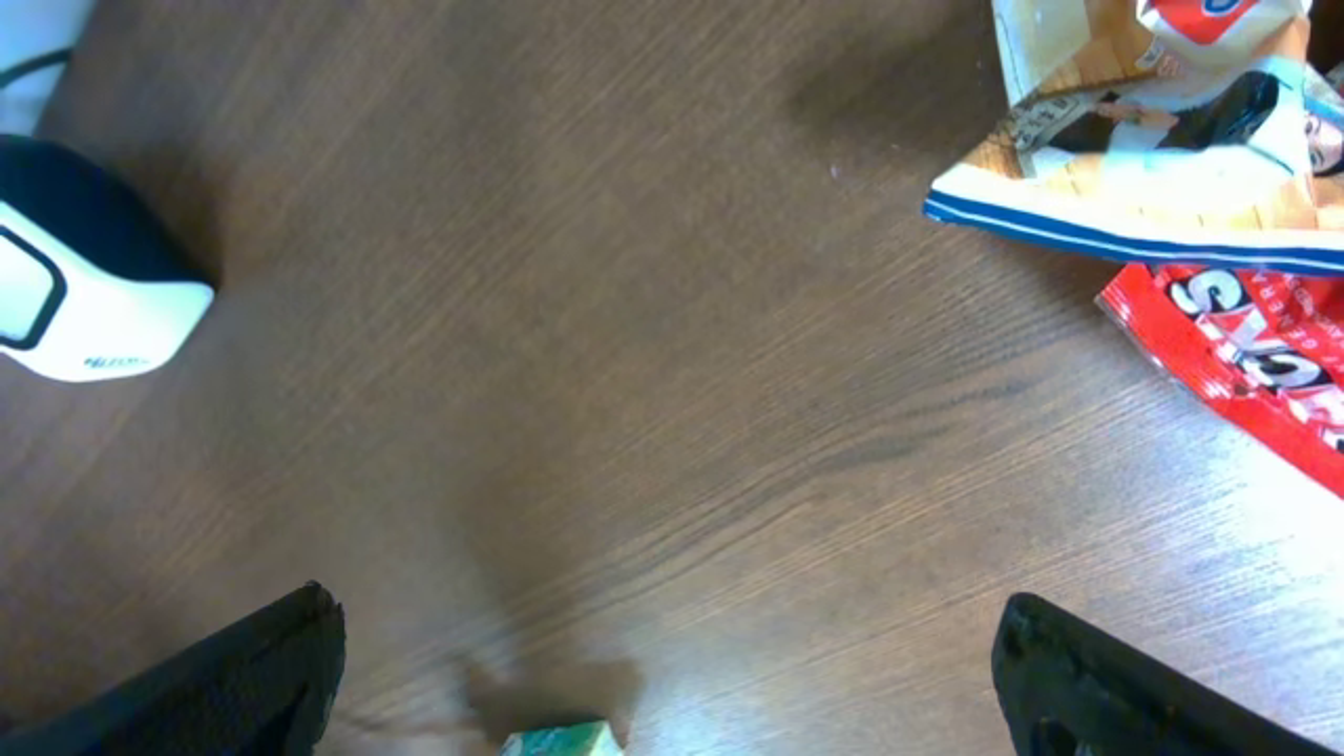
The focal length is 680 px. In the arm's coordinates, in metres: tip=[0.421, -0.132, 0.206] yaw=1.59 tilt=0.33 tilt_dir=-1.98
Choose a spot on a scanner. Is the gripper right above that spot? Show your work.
Scanner: pixel (76, 274)
Where the gripper would land: (818, 321)
Gap right in the image ≈ -0.349 m
Gap up in the image ≈ 0.011 m
Image right, in the arm's axes = (cos(yaw), sin(yaw)) = (cos(1.59), sin(1.59)) = (-0.019, 1.000)
Image up, in the arm's axes = (-sin(yaw), cos(yaw)) = (-1.000, -0.019)
Move = gap right * image right + gap up * image up = -0.349 * (-0.019, 1.000) + 0.011 * (-1.000, -0.019) = (-0.004, -0.349) m
New position = tip + move = (0.421, -0.132) + (-0.004, -0.349) = (0.417, -0.481) m
Distance to move = sqrt((-0.004)^2 + (-0.349)^2) = 0.349 m
Lined up (within 0.02 m)? 0.349 >= 0.02, so no
